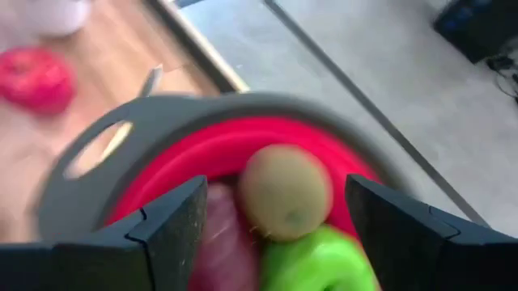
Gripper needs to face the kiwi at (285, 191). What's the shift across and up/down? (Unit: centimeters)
The offset is 0.4 centimeters right and 1.8 centimeters down.
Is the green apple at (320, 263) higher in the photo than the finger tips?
No.
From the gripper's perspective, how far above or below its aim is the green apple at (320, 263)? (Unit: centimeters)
Just 5.6 centimeters down.
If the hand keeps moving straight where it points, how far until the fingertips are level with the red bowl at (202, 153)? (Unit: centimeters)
Approximately 5.5 centimeters.
